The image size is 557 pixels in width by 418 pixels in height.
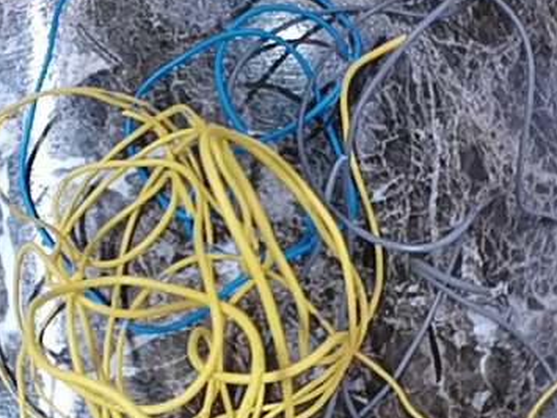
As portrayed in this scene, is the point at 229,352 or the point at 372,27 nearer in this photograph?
the point at 229,352

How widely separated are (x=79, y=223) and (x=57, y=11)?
0.075 m

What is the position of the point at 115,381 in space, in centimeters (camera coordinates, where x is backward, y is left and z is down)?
(-14.8, 4.8, 5.1)

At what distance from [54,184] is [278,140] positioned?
7.1cm

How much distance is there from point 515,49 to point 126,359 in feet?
0.539

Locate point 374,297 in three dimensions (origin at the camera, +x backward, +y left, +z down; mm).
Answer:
(-149, -27, 25)

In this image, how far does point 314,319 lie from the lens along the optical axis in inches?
6.06

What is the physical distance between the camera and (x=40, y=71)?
0.537 ft

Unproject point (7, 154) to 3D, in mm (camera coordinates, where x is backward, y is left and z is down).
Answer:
(-158, 87, -19)

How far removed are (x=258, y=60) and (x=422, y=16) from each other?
0.194 feet

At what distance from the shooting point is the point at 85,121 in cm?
16.1

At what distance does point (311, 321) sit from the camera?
153 mm

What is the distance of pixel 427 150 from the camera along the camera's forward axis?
0.164 meters

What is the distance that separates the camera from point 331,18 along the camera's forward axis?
0.171m

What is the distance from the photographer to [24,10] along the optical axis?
0.550 ft

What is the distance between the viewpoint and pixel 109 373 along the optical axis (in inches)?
5.81

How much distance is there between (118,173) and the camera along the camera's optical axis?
157 mm

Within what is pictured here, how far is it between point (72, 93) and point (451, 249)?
128 millimetres

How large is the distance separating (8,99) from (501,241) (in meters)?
0.166
